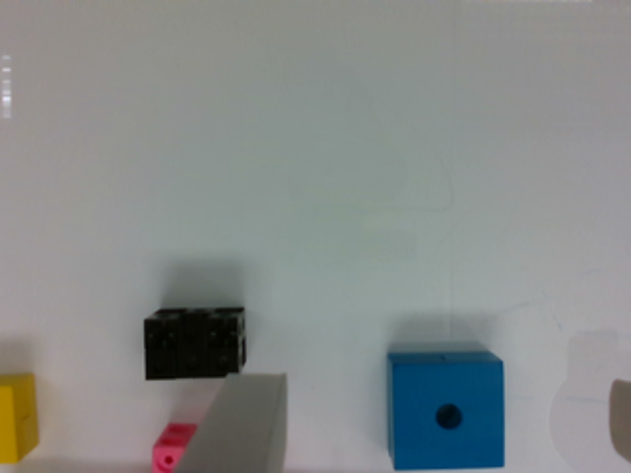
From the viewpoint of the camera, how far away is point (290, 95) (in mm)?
402

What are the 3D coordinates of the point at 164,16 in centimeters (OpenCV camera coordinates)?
(-10.0, -14.3, 40.0)

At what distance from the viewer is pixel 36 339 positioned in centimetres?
41.0

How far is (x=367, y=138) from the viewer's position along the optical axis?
15.89 inches

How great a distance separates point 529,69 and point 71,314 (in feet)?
1.13

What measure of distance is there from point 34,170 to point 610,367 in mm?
408

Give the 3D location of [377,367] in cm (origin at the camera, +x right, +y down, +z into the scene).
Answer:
(4.1, 9.0, 41.2)

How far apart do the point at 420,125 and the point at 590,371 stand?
20.2 cm

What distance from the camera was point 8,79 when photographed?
0.40m

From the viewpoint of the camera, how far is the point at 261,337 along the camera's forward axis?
41.1cm

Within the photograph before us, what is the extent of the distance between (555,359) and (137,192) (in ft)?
0.99

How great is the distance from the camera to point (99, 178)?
40.5 cm

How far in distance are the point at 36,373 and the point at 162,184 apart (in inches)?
6.07

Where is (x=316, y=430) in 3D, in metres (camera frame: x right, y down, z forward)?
(-0.001, 0.134, 0.415)

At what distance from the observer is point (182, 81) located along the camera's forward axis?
0.40 meters

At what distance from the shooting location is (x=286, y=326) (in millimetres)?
411

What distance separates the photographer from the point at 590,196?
0.41 m

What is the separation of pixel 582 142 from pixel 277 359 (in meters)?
0.25
